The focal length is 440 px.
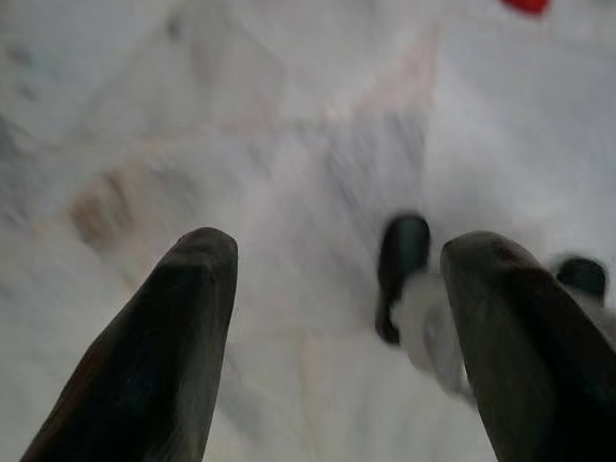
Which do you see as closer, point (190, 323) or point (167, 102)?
point (190, 323)

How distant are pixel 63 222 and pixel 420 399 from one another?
0.59 meters

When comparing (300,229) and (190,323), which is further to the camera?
(300,229)

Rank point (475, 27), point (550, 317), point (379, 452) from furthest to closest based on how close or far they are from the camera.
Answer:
point (379, 452), point (475, 27), point (550, 317)

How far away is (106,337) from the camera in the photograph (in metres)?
0.06

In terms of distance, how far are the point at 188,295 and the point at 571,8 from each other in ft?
2.31

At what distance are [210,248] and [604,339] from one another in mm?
66

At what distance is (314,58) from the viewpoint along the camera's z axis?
0.59 metres

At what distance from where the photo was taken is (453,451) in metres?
0.66

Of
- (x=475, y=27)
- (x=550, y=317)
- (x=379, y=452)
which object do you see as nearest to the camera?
(x=550, y=317)

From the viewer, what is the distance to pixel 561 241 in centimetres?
61.1

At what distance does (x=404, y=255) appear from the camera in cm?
58.4

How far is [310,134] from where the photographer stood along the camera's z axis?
0.60 meters

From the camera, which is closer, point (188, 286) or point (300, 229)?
point (188, 286)

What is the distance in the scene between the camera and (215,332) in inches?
3.22

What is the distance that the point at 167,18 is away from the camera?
0.60 meters

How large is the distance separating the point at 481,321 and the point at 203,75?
597 millimetres

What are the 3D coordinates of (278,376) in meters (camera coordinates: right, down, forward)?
(-0.045, 0.219, 0.655)

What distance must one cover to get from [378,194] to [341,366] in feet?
0.85

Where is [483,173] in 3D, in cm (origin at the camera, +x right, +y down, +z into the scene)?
(24.6, -8.1, 60.3)

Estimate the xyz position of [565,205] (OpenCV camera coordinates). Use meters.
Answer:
(0.361, -0.036, 0.604)

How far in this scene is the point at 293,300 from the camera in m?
0.64

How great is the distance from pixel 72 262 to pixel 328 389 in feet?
1.40
